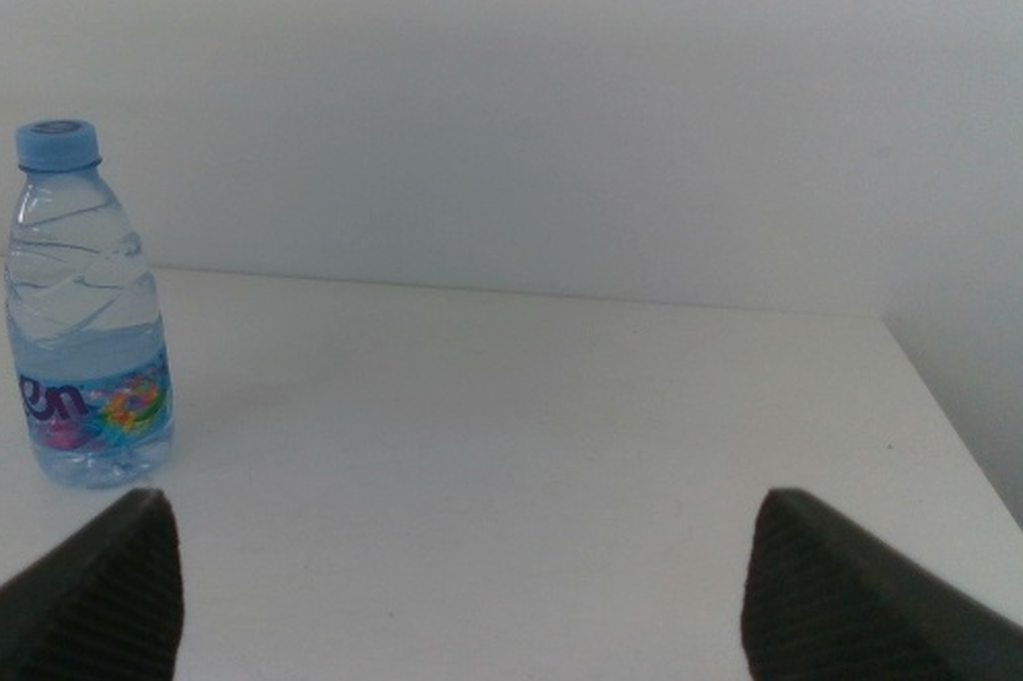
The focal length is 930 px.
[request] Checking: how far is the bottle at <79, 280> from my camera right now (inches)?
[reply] 15.6 inches
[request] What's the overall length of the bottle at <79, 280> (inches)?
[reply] 6.6 inches
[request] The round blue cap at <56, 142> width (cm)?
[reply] 3.1 centimetres
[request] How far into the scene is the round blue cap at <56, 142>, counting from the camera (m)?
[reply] 0.381 metres
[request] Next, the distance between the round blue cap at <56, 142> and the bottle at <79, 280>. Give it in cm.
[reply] 5.8 centimetres
